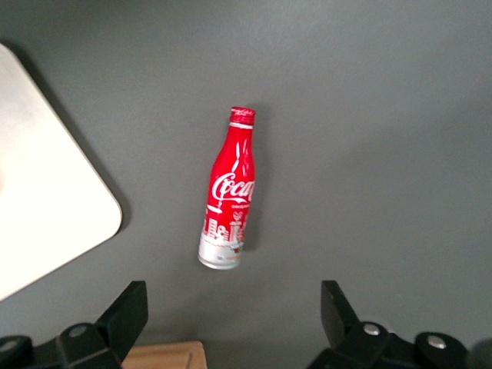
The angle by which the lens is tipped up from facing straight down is 12 degrees.
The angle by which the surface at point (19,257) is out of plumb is 89 degrees.
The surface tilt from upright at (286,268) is 90 degrees.
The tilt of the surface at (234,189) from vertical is 81 degrees.
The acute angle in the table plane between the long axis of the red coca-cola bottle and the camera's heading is 9 degrees.
